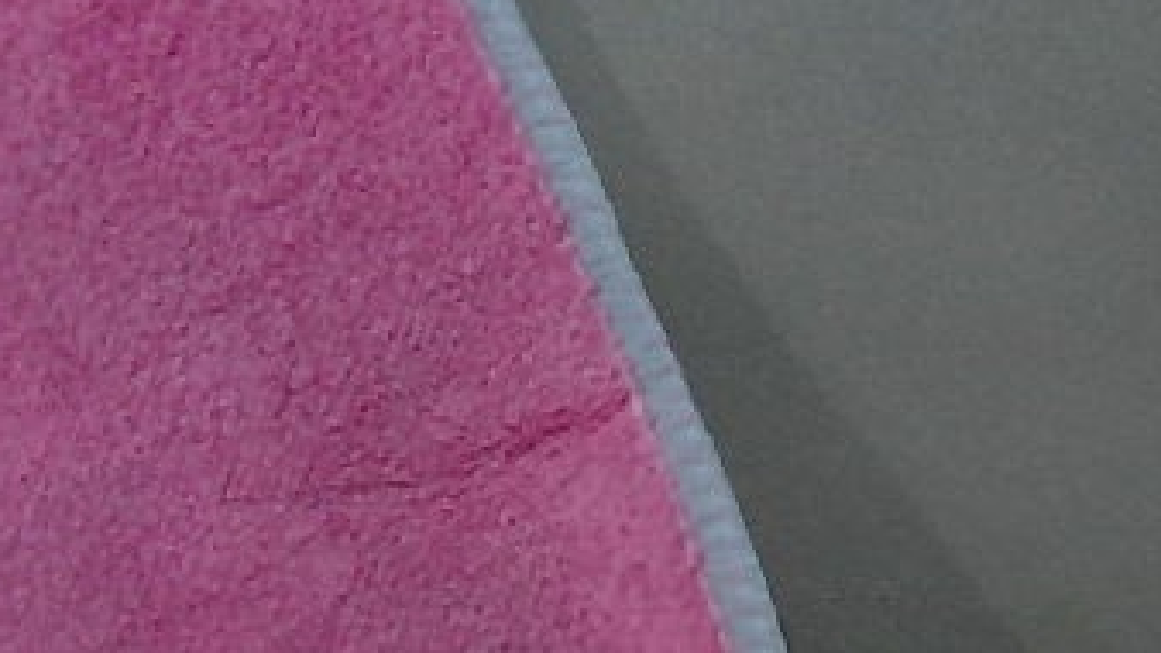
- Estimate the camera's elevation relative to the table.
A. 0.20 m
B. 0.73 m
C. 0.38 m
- A
